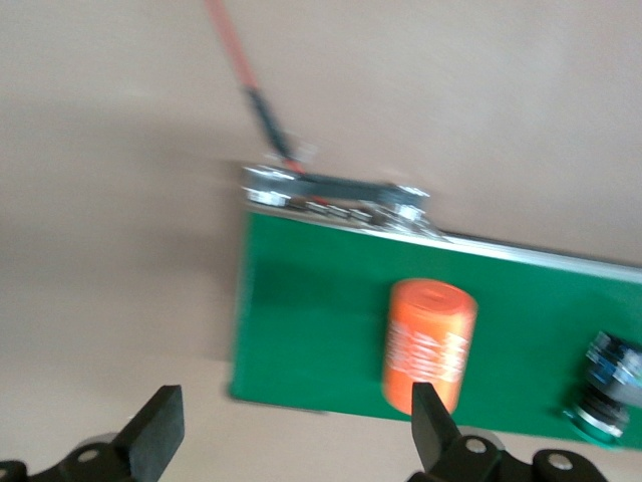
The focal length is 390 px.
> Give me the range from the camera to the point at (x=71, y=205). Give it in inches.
Looks like 12.3 in.
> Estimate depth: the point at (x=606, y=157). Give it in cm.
Estimated at 30.7 cm.
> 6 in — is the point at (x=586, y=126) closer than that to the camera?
no
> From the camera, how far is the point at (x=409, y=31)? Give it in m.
Estimated at 0.274 m.
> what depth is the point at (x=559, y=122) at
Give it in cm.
That's 29.7 cm.
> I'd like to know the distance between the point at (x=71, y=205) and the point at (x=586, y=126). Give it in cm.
That's roughly 41.2 cm.
